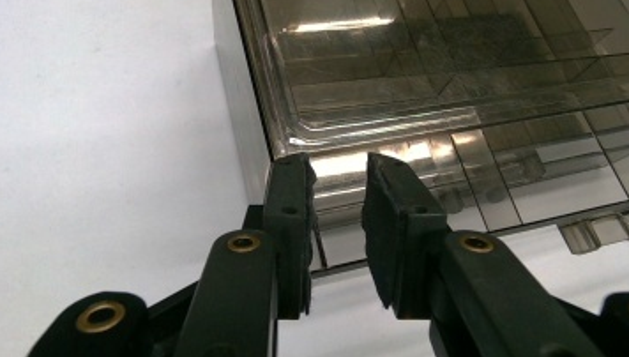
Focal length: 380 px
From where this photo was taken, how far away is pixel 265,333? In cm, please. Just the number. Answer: 5.3
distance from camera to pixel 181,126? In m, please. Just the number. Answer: 0.217
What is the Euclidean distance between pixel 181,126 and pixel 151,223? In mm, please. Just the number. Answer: 58
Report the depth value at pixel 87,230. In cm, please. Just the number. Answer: 18.7
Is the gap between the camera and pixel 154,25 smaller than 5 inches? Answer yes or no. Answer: no
